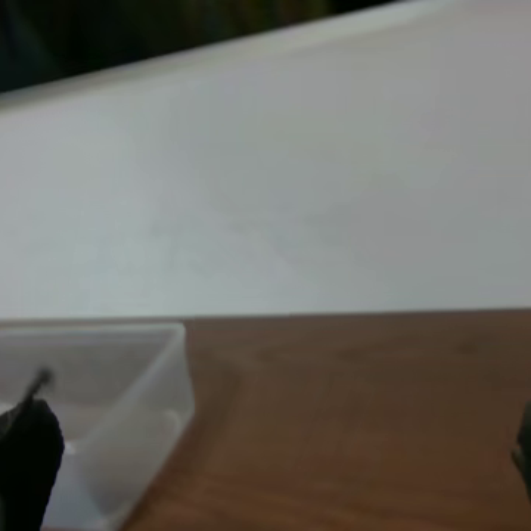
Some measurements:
Prompt: my fingertips and the container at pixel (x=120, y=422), less than 140 mm apart? (Y/N)
Response: N

